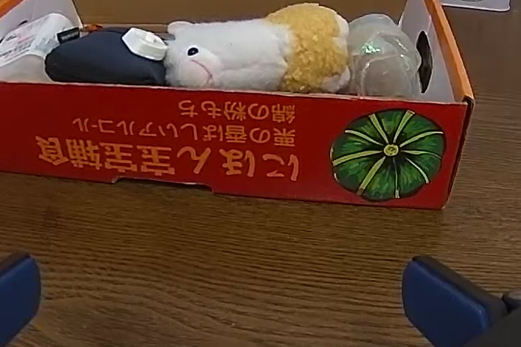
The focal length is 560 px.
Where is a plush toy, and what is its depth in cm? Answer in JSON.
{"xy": [295, 48], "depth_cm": 33.5}
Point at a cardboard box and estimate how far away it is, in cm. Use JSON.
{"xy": [236, 143], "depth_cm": 29.2}
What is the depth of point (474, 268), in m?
0.258
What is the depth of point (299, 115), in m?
0.274
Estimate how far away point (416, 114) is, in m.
0.262
